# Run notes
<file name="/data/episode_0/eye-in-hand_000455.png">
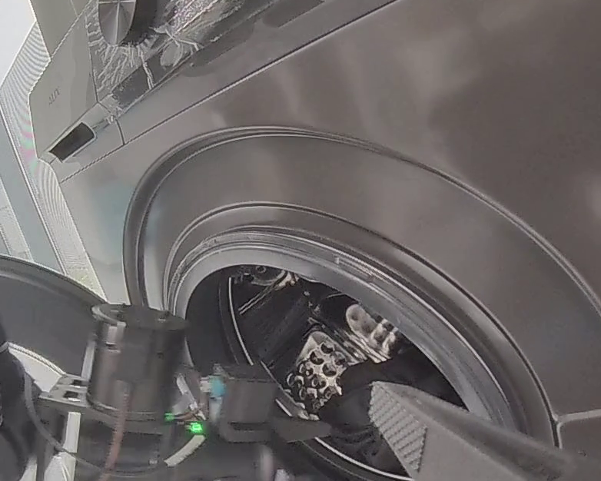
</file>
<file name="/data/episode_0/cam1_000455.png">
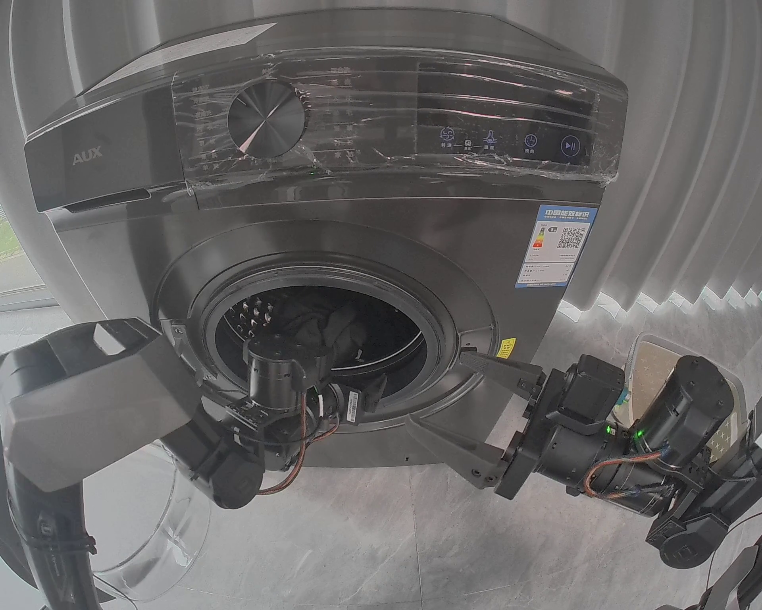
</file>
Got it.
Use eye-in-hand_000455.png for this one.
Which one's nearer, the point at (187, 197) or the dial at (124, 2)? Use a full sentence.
The nearer to the camera, of the point at (187, 197) and the dial at (124, 2), is the dial at (124, 2).
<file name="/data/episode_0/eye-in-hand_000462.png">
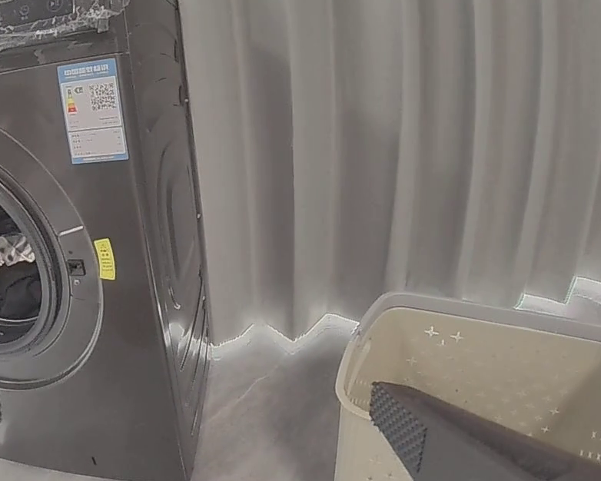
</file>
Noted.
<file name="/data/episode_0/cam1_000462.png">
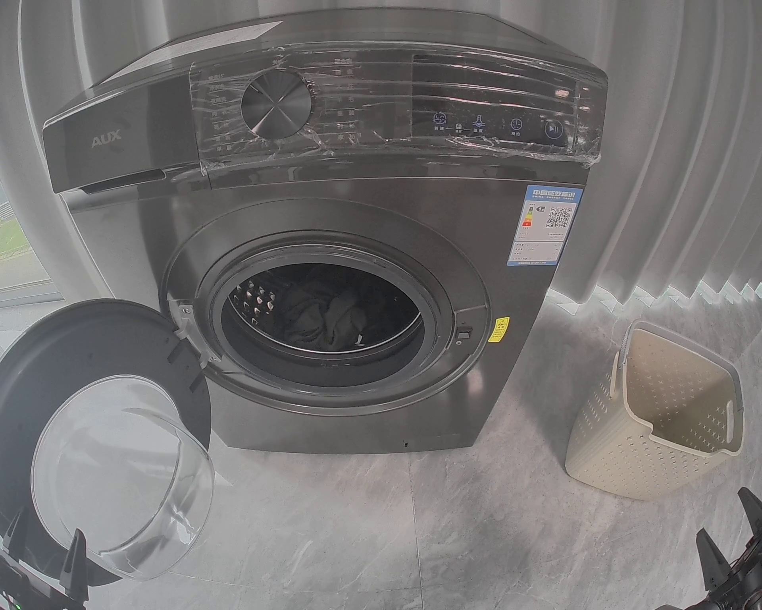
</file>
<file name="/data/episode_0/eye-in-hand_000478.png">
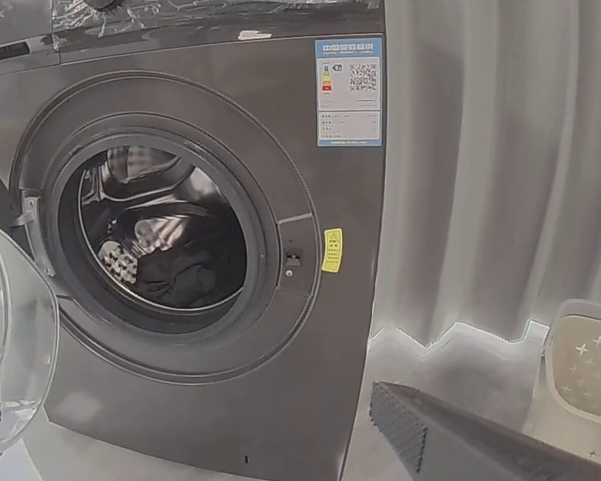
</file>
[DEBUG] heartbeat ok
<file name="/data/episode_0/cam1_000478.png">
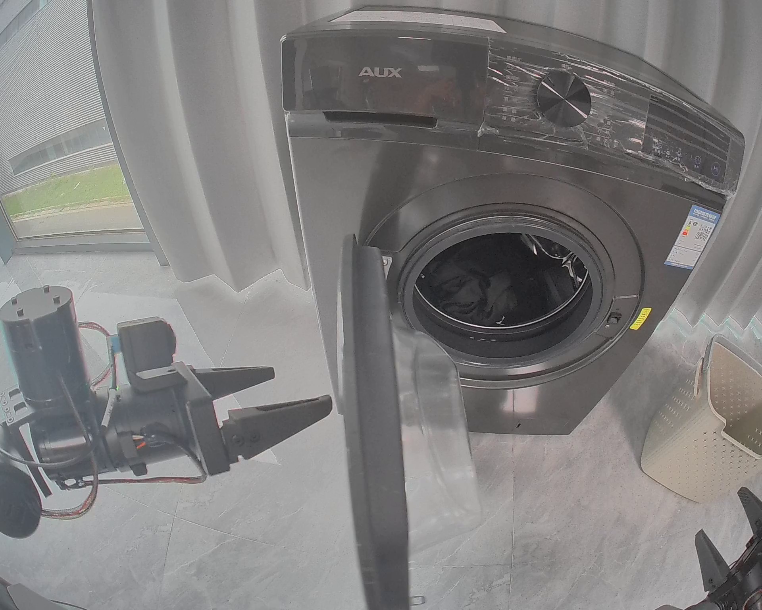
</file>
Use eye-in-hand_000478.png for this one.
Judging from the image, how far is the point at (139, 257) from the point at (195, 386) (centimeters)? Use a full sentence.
The estimated distance from the point at (195, 386) to the point at (139, 257) is 22.0 cm.
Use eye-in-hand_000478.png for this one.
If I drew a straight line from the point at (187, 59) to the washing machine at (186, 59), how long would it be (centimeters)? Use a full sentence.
A straight line from the point at (187, 59) to the washing machine at (186, 59) would be 0.2 cm long.
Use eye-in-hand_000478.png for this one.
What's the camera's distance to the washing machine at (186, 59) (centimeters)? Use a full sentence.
Along the camera's viewing axis, the washing machine at (186, 59) is 38.2 cm out.
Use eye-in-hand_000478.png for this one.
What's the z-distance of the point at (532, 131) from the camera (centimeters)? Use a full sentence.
The point at (532, 131) has a depth from the camera of 83.4 cm.
